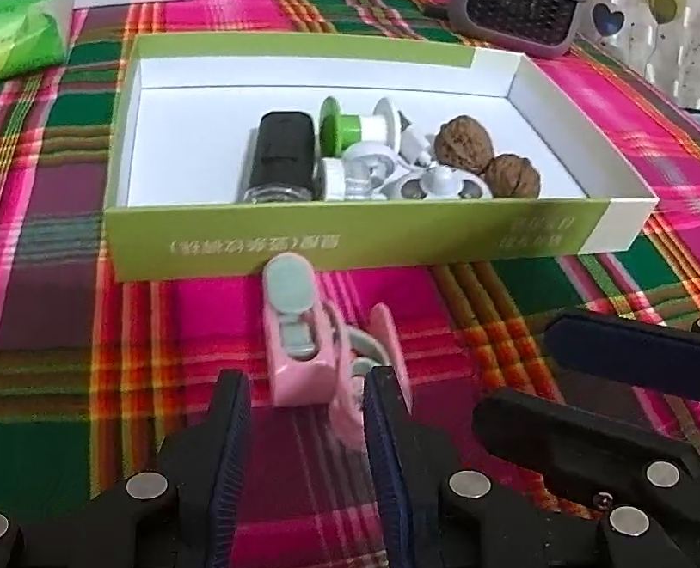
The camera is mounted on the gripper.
**Question:** Of the spot at 463,106 and the spot at 166,473, which sits deeper in the scene?
**Answer:** spot at 463,106

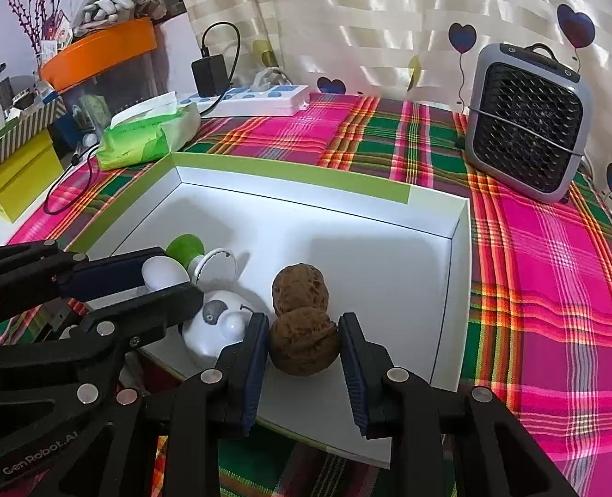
**Question:** Of the spot at 372,346 and the spot at 243,159, which sits deeper in the scene?
**Answer:** spot at 243,159

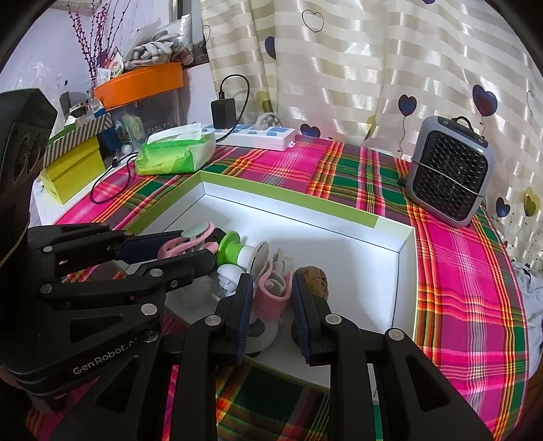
**Question:** Of the spot at 313,174 and the spot at 232,305, which sits deeper in the scene?
**Answer:** spot at 313,174

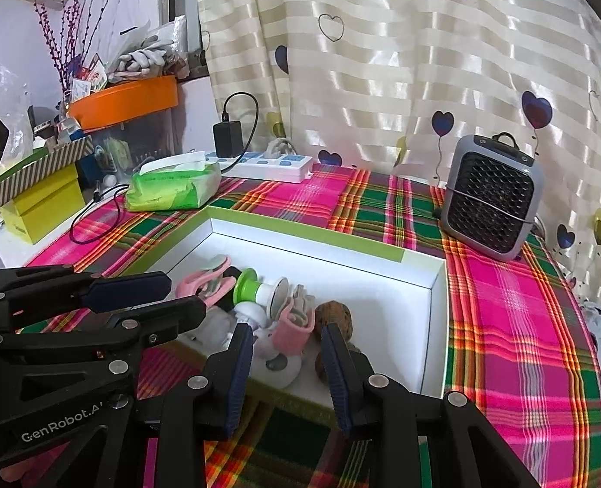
**Question:** Of the spot at 218,158 and the spot at 383,269, which sits deeper in the scene?
**Answer:** spot at 218,158

